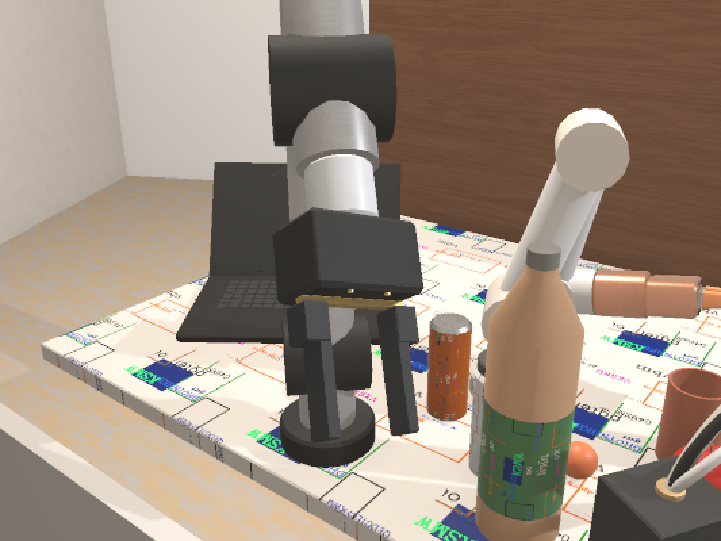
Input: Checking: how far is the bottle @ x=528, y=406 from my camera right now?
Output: approx. 658 mm
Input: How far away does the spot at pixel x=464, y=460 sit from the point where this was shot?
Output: approx. 857 mm
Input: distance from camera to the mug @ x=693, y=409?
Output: approx. 797 mm
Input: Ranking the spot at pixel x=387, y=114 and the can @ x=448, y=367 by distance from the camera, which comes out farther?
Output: the can @ x=448, y=367
